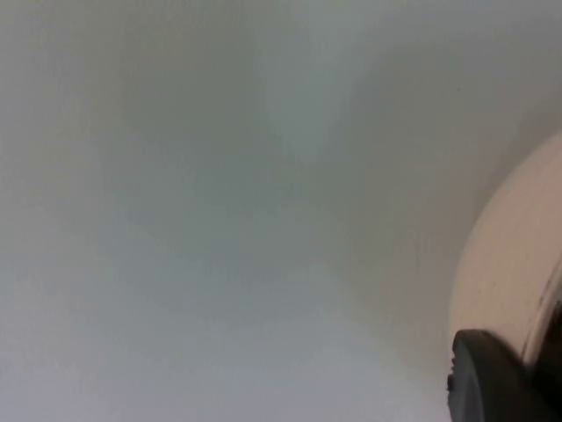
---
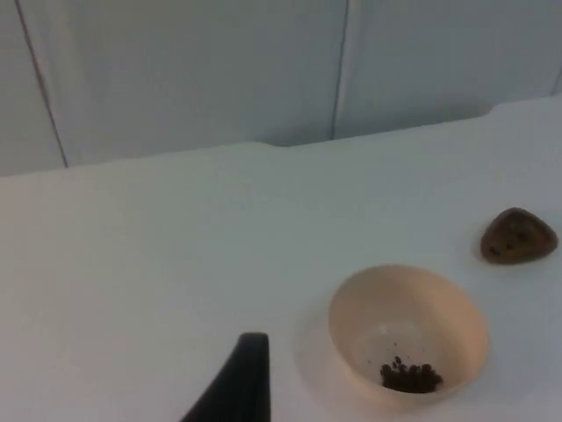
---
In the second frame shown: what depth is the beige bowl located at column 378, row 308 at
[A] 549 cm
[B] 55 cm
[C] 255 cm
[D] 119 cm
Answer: [B] 55 cm
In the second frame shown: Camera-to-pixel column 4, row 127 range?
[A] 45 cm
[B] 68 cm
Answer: [B] 68 cm
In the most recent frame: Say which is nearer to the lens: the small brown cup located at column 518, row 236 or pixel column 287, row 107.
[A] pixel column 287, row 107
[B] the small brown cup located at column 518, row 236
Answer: [B] the small brown cup located at column 518, row 236
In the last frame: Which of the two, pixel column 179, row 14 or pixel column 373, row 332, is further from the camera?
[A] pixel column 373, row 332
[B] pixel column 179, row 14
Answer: [B] pixel column 179, row 14
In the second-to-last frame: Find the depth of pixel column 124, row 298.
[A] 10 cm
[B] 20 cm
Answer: [B] 20 cm
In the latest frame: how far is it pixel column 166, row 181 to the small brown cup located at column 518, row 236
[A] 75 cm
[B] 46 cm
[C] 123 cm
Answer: [B] 46 cm
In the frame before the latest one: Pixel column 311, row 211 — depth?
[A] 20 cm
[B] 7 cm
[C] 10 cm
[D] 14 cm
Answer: [A] 20 cm
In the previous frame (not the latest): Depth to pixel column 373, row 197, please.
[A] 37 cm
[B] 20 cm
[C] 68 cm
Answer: [B] 20 cm
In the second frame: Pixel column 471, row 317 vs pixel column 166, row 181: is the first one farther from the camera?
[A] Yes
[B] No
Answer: [B] No
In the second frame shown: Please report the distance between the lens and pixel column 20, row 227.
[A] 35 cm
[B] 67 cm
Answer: [B] 67 cm
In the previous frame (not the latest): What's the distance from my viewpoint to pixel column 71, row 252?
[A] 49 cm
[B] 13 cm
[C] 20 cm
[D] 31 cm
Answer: [C] 20 cm
